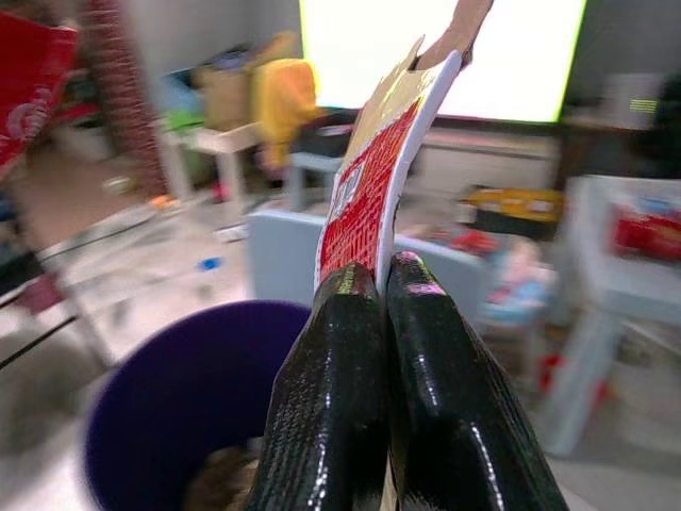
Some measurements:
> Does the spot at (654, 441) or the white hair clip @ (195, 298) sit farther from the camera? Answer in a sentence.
This photo doesn't show any white hair clip.
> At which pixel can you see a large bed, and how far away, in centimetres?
I don't see any large bed in this image.
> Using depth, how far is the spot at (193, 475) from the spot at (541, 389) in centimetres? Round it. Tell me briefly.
About 77 centimetres apart.
